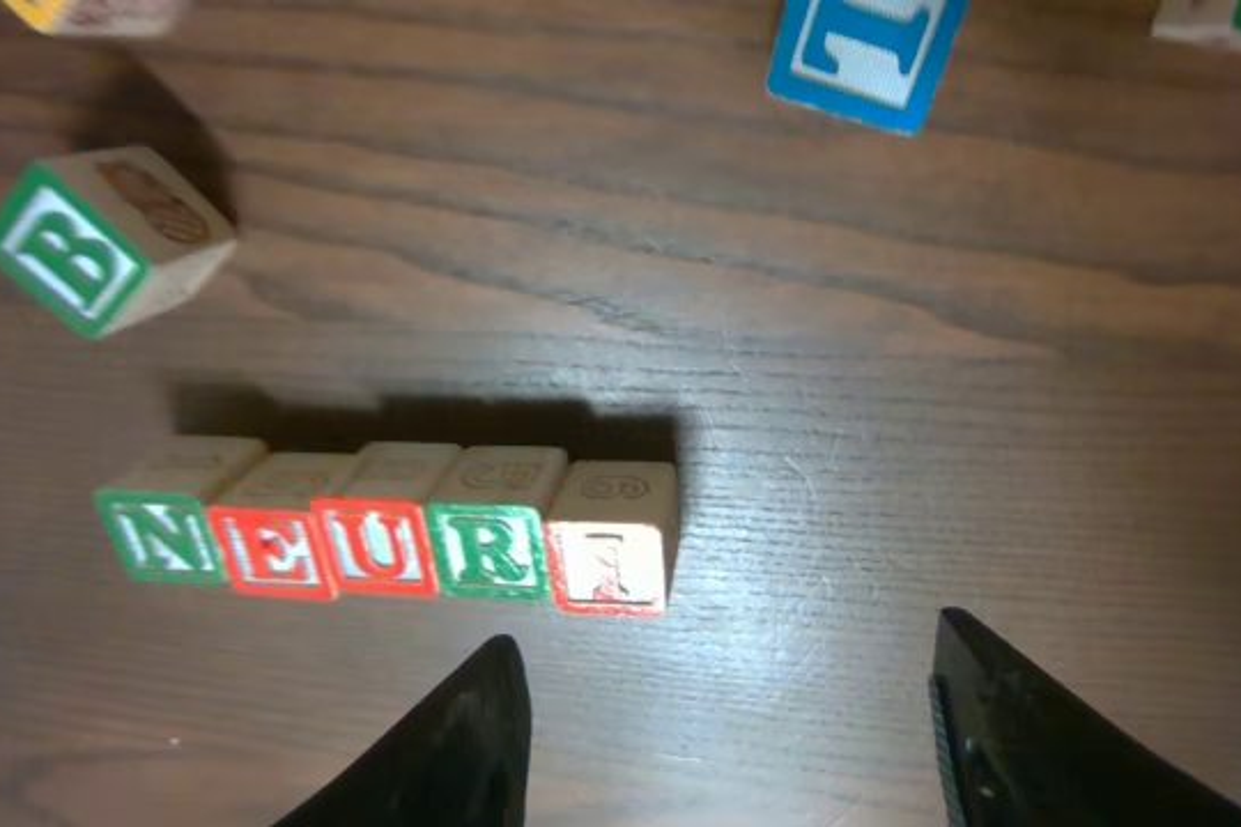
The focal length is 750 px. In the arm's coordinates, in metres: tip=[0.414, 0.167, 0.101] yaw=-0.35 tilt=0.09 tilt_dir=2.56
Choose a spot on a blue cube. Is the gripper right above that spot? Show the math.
Blue cube: pixel (860, 60)
Spot straight below the gripper: (748, 377)
Error right in the picture ≈ 0.020 m
Error up in the picture ≈ 0.074 m
Picture right, in the arm's axes = (cos(yaw), sin(yaw)) = (cos(-0.35), sin(-0.35)) = (0.939, -0.343)
Picture up, in the arm's axes = (-sin(yaw), cos(yaw)) = (0.343, 0.939)
Move = error right × picture right + error up × picture up = 0.020 × (0.939, -0.343) + 0.074 × (0.343, 0.939) = (0.044, 0.063) m
Goal = tip + move = (0.414, 0.167) + (0.044, 0.063) = (0.458, 0.230) m
Length of the move = √(0.044² + 0.063²) = 0.077 m
Lined up (within 0.02 m)? 0.077 ≥ 0.02, so no
